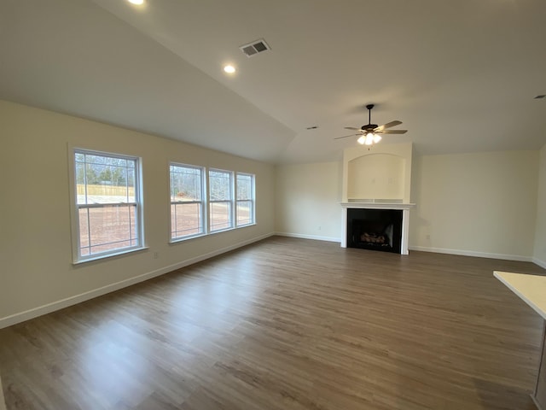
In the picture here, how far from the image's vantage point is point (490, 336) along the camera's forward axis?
2.41 meters

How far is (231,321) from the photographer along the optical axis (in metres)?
2.66

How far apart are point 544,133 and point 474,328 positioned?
14.7ft

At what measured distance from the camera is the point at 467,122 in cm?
431

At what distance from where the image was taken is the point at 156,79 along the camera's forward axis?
286 centimetres

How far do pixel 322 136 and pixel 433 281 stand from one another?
3767mm

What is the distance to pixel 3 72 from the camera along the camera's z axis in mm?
2205

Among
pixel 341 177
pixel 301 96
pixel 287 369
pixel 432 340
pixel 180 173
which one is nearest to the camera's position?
pixel 287 369

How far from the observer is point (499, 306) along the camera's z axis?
3.04m

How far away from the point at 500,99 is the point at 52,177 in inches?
257

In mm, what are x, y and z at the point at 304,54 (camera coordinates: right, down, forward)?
(350, -1695, 2502)

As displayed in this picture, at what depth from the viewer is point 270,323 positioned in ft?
8.62

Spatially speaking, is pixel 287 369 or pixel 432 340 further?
pixel 432 340

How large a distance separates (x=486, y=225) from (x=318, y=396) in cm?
609

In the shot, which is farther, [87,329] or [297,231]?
[297,231]

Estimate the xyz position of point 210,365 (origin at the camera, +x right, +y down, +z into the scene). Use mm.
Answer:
(-559, 1426, 1982)

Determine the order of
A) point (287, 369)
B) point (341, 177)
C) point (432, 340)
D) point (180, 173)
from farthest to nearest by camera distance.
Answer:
point (341, 177), point (180, 173), point (432, 340), point (287, 369)

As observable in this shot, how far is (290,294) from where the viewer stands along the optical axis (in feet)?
11.1

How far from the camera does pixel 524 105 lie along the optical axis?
3.63 meters

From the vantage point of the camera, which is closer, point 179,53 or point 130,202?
point 179,53

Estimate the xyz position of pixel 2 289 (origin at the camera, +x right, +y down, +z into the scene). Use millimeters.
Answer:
(-3051, 949, 2512)

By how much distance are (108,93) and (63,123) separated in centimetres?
75

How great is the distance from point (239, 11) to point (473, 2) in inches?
76.9
